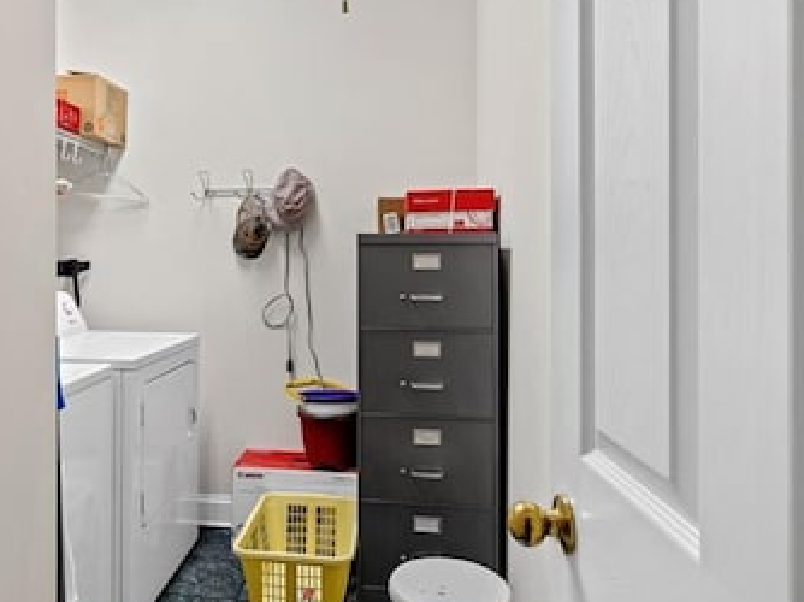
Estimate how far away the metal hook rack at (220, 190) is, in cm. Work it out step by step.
Endpoints: (190, 190), (258, 190)
Actual size ≈ 32.3 cm
Size in pixels = 258 - 190 = 68 px
Focal length ≈ 670 px
Depth = focal length * actual size / size in pixels = 670 * 32.3 / 68 = 318.2 cm
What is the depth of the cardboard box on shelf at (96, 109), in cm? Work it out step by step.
Endpoints: (93, 72), (93, 140)
Actual size ≈ 29.1 cm
Size in pixels = 140 - 72 = 68 px
Depth = focal length * actual size / size in pixels = 670 * 29.1 / 68 = 286.7 cm
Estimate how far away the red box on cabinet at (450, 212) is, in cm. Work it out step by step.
Endpoints: (404, 210), (499, 207)
Actual size ≈ 33.2 cm
Size in pixels = sqrt((499 - 404)^2 + (210 - 207)^2) = 95 px
Depth = focal length * actual size / size in pixels = 670 * 33.2 / 95 = 234.1 cm
